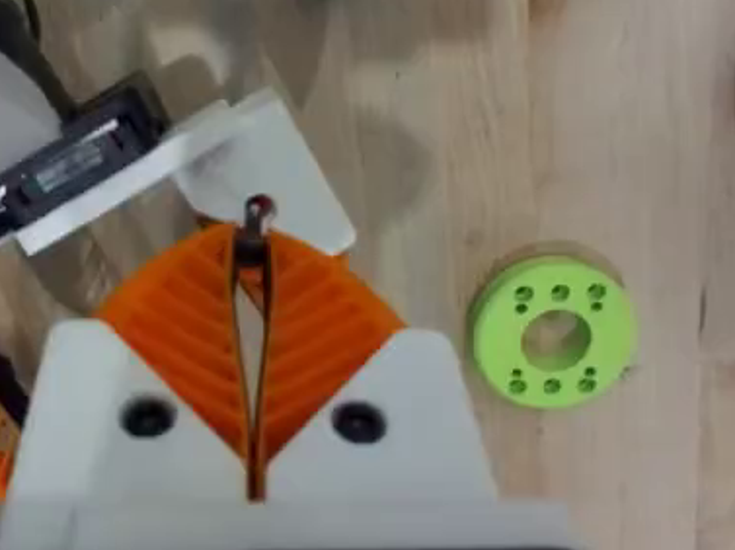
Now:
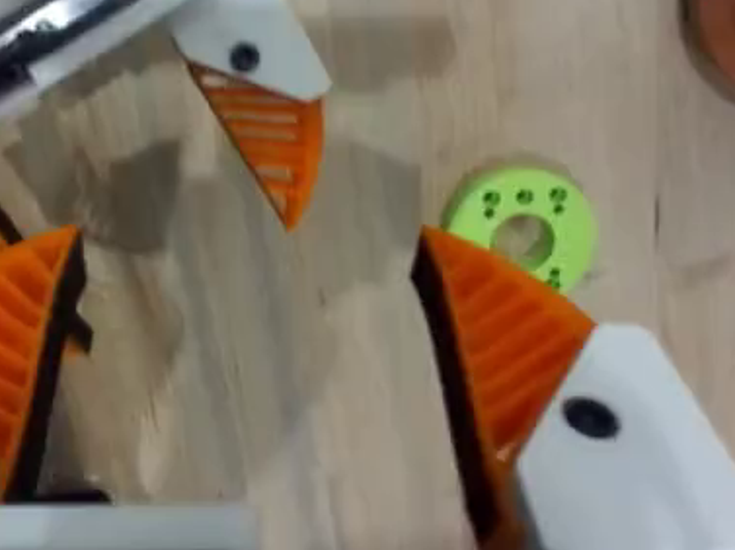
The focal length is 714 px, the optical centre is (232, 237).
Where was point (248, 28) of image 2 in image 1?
[262, 179]
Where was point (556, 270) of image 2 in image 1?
[591, 368]
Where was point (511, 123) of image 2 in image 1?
[547, 210]
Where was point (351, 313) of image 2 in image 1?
hidden
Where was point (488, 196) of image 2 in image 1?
[520, 290]
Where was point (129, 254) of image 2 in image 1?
hidden
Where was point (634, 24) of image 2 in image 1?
[687, 109]
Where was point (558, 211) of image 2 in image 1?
[596, 308]
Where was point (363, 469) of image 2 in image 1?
out of view
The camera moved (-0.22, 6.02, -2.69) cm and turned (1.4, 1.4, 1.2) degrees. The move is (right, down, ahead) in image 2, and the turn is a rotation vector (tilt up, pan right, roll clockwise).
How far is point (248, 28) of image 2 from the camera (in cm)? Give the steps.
In image 1: (262, 179)
Lens distortion: small
With the camera's turn undone = (262, 179) rotated by (-1.4, -1.4, -1.2) degrees = (243, 196)
Disparity in y = 196 - 28 = 168 px
Pixels from centre = 196 - 237 = -41 px
Depth = (focal length * move down - pixels from centre * move ahead) / disparity = (714 * 6.02 - (-41) * (-2.69)) / 168 = (4298.28 - 110.29) / 168 = 4187.99 / 168 = 24.9 cm
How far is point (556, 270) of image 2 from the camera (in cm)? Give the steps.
In image 1: (591, 368)
Lens distortion: small
With the camera's turn undone = (591, 368) rotated by (-1.4, -1.4, -1.2) degrees = (574, 377)
Disparity in y = 377 - 270 = 107 px
Pixels from centre = 377 - 237 = 140 px
Depth = (focal length * move down - pixels from centre * move ahead) / disparity = (714 * 6.02 - 140 * (-2.69)) / 107 = (4298.28 - (-376.6)) / 107 = 4674.88 / 107 = 43.7 cm
